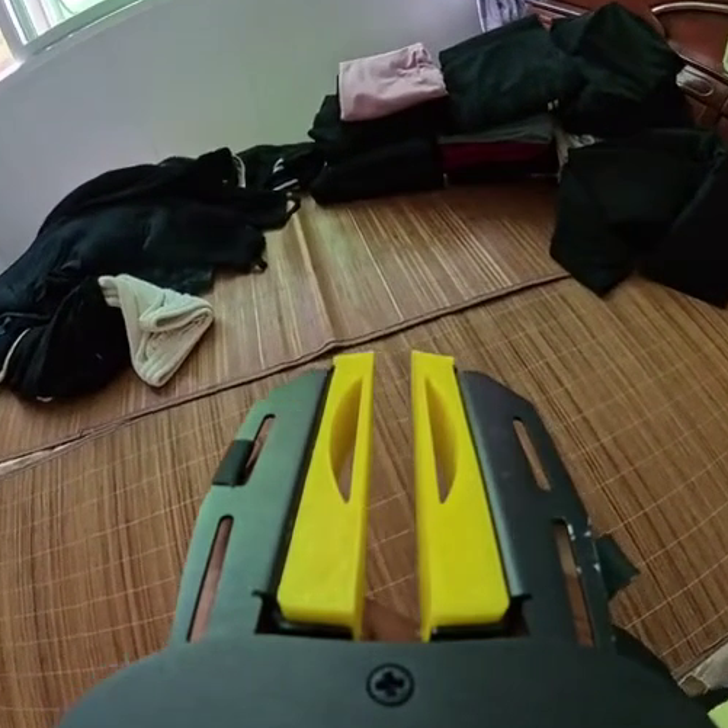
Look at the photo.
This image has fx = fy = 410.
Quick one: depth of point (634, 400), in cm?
About 57.0 centimeters from the camera.
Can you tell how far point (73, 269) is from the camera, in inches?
33.6 inches from the camera.
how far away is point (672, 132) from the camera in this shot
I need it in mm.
Its depth is about 606 millimeters.
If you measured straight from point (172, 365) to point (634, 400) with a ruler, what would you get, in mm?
approx 822 millimeters
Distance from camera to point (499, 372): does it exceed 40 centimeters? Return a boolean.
true
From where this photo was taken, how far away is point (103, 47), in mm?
1190 millimeters or so.
